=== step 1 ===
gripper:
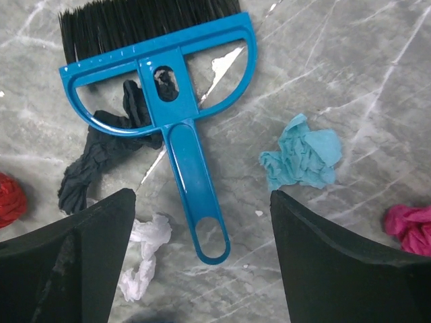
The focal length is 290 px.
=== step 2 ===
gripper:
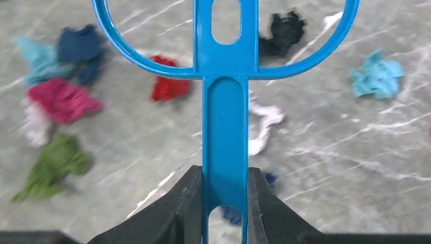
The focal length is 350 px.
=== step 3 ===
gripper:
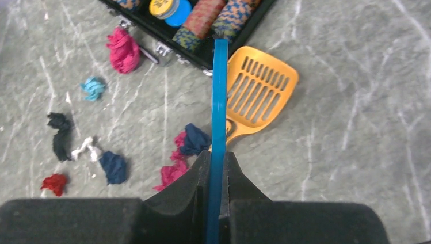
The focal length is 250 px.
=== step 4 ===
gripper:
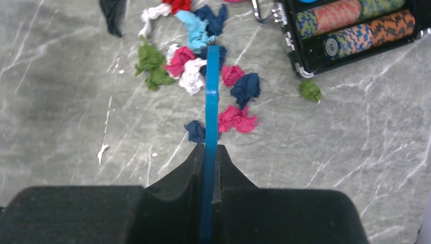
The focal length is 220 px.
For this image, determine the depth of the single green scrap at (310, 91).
~35.8 centimeters
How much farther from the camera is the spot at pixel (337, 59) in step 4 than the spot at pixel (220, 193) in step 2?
20.3 centimeters
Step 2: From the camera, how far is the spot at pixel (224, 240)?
~30.5 centimeters
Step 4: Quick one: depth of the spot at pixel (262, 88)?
~36.6 centimeters
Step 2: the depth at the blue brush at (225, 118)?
~13.8 centimeters
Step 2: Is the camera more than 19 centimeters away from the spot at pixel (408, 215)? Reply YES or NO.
YES
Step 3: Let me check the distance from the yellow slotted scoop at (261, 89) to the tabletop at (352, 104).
~13.0 centimeters
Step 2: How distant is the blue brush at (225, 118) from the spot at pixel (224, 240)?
~19.8 centimeters
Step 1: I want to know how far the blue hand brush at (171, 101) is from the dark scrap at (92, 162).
~5.6 centimeters
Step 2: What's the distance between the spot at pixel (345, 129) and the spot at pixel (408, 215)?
~8.8 centimeters
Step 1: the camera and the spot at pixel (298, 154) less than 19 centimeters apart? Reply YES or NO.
YES
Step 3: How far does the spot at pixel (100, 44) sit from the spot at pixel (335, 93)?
~42.7 centimeters
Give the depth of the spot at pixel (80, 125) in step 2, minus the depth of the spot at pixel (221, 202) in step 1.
17.0 centimeters
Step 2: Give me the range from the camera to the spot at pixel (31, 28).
~37.8 centimeters
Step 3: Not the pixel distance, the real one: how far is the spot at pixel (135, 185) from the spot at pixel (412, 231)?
~40.4 centimeters
